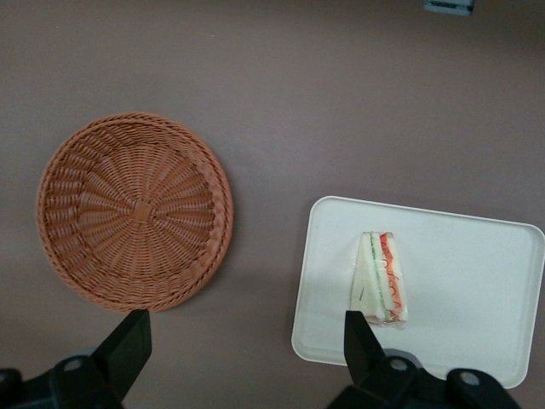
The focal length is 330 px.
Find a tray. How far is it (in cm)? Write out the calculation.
Position in the image: (473, 268)
Edge pixels: (410, 352), (430, 211)
Span in pixels = sqrt((430 - 410)^2 + (352 - 211)^2) = 142 px
Actual span ≈ 22.9 cm
Depth = focal length * actual span / span in pixels = 330 * 22.9 / 142 = 53.2 cm
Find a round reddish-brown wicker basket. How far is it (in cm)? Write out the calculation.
Position in the image: (134, 215)
Edge pixels: (36, 214), (232, 209)
Span in pixels = sqrt((232 - 36)^2 + (214 - 209)^2) = 196 px
Actual span ≈ 29.1 cm
Depth = focal length * actual span / span in pixels = 330 * 29.1 / 196 = 49.0 cm
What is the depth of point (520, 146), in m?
0.519
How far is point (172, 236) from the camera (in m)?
0.518
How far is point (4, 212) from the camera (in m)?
0.538
